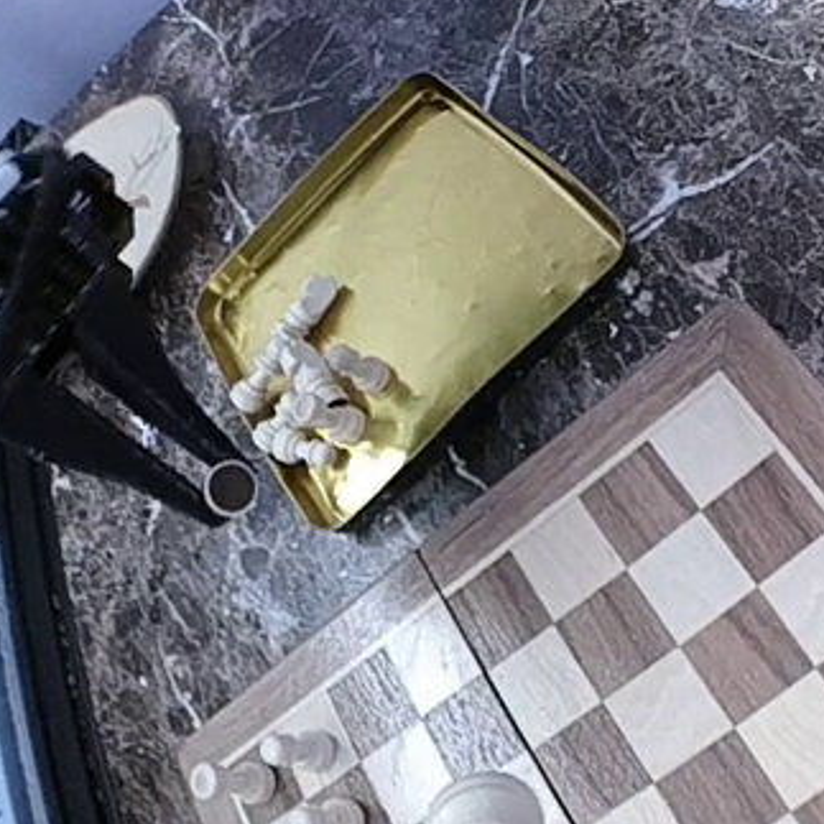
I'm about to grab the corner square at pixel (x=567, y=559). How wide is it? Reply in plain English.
Width-wise, the corner square at pixel (x=567, y=559) comes in at 1.1 in.
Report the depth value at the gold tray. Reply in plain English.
Along the camera's viewing axis, the gold tray is 14.9 in out.
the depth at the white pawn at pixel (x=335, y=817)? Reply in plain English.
The camera is separated from the white pawn at pixel (x=335, y=817) by 11.1 in.
